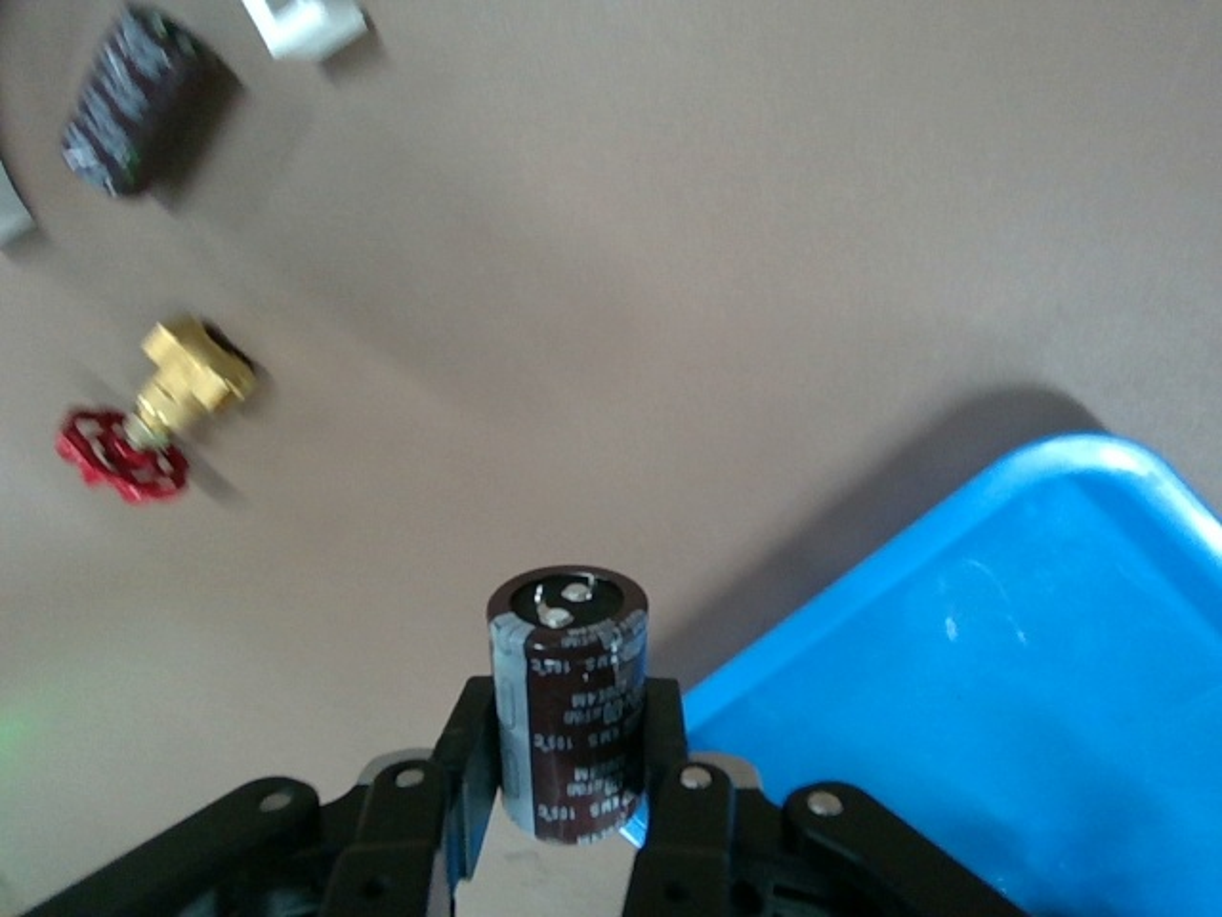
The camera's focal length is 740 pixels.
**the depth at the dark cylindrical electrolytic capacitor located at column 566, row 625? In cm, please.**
13.2cm.

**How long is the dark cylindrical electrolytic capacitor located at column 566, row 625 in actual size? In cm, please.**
5.2cm.

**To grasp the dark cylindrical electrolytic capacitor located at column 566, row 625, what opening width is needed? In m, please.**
0.027m.

